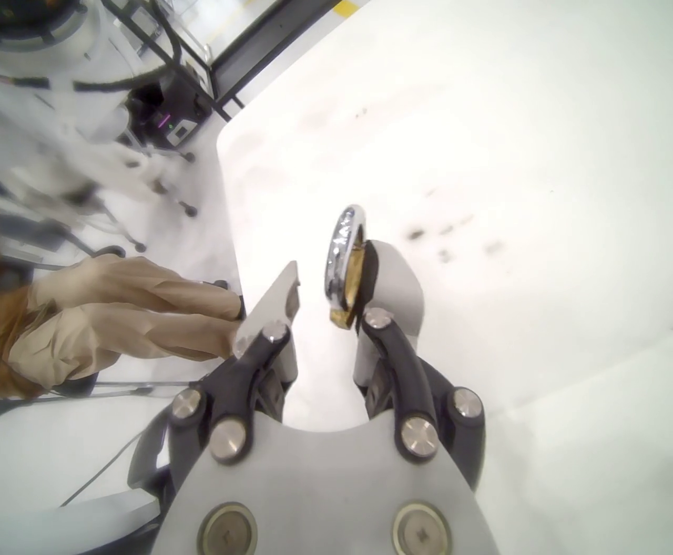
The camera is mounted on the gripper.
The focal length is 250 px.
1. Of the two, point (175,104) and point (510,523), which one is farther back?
point (175,104)
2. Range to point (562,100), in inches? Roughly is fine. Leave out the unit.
6
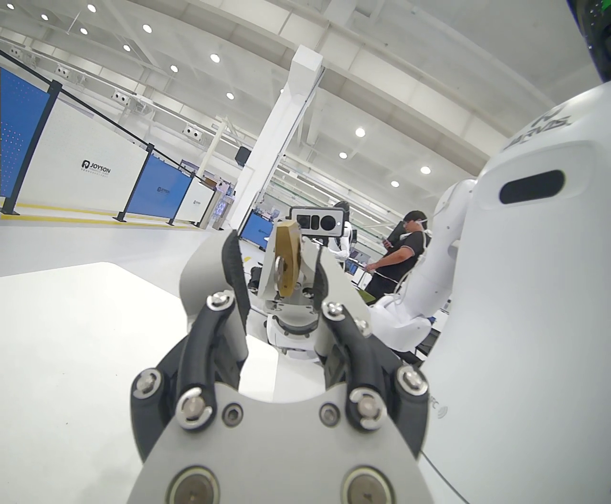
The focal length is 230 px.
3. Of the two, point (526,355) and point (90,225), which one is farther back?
point (90,225)
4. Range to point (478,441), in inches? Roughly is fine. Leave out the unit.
6
